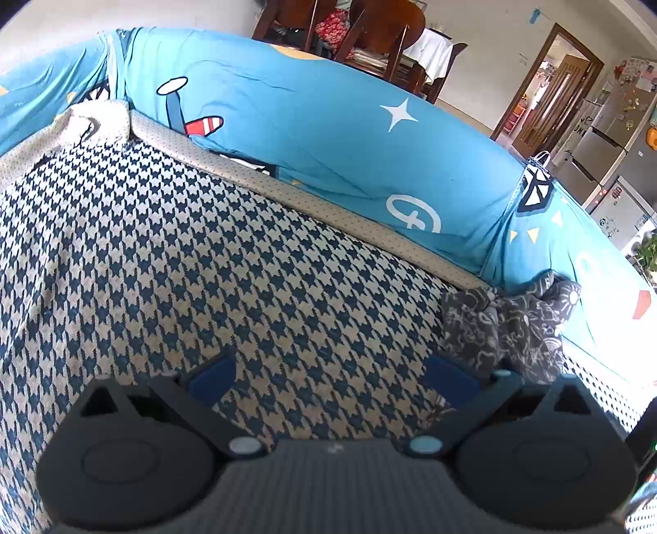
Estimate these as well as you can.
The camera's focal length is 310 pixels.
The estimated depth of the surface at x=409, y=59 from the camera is 132.9 cm.
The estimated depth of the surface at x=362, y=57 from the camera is 122.0 cm.
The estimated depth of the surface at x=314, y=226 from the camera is 36.4 cm.
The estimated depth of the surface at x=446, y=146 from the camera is 32.9 cm.
